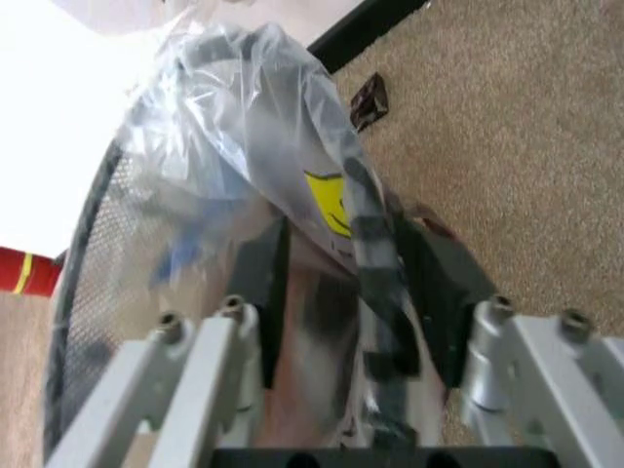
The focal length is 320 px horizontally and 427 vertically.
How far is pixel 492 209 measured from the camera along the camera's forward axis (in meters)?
0.322

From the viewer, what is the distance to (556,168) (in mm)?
297

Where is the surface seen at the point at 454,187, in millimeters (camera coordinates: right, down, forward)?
(161, -42, 346)

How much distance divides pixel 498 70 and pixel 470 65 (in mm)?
30

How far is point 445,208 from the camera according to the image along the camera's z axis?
0.348m

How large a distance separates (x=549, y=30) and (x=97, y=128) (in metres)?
0.609

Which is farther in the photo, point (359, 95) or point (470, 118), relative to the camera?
point (359, 95)

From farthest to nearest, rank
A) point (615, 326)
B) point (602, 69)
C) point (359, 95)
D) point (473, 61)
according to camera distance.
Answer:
point (359, 95), point (473, 61), point (602, 69), point (615, 326)

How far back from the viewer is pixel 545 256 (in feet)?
0.948

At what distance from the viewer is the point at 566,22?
12.38 inches

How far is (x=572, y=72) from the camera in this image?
30.4 centimetres

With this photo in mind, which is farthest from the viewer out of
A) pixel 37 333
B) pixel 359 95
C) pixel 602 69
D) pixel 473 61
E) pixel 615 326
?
pixel 37 333

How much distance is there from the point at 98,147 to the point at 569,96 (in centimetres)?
64.6

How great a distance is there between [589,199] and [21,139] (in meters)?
0.739

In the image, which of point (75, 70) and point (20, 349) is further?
point (20, 349)

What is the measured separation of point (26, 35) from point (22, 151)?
8.11 inches

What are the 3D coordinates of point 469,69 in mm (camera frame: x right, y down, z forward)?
(185, -146, 360)

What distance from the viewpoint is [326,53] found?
44.3cm

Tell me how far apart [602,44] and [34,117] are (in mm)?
703

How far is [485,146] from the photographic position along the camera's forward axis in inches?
13.25

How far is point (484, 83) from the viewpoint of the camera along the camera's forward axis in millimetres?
349

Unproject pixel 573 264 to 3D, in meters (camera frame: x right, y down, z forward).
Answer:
(0.235, 0.017, 0.276)

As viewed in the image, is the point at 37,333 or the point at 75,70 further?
the point at 37,333
